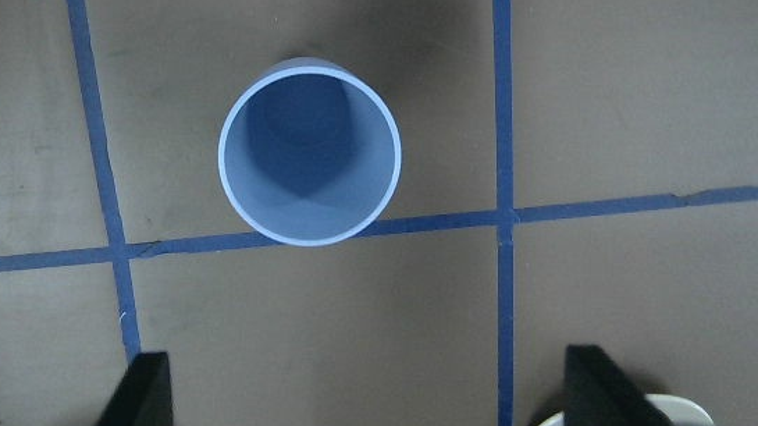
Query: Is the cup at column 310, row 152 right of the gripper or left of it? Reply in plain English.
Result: Aligning the TCP with the cup at column 310, row 152 requires a shift to the left.
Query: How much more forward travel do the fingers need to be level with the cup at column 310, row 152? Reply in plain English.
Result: The axial distance from the jaws to the cup at column 310, row 152 is 22.3 centimeters.
